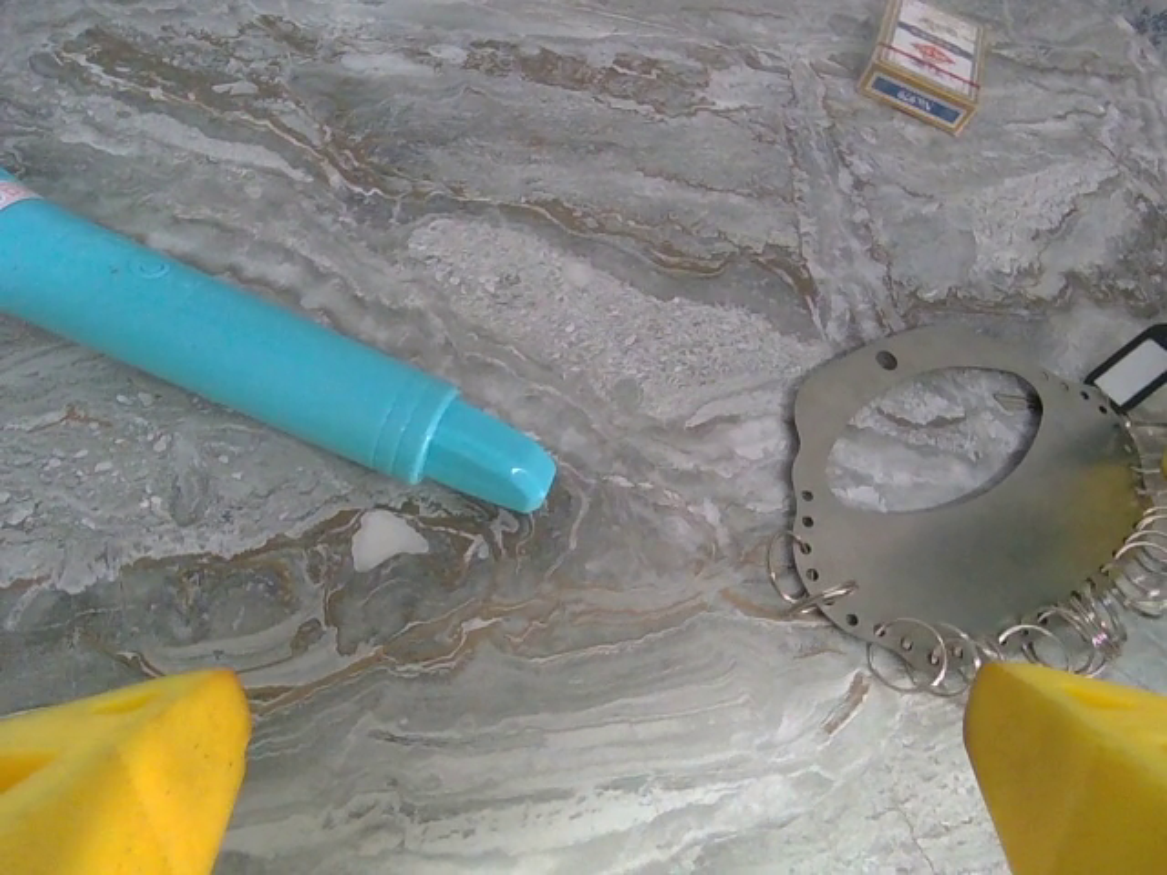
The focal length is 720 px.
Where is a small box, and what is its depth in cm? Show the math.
Position in the image: (925, 62)
Opposite edges: (877, 42), (980, 85)
Apparent size = √((980 - 877)² + (85 - 42)²) = 112 px
True size ≈ 5.9 cm
Depth = focal length · true size / apparent size = 720 · 5.9 / 112 = 37.9 cm
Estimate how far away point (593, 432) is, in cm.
24.4
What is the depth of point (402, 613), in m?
0.202
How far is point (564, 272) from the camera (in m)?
0.275
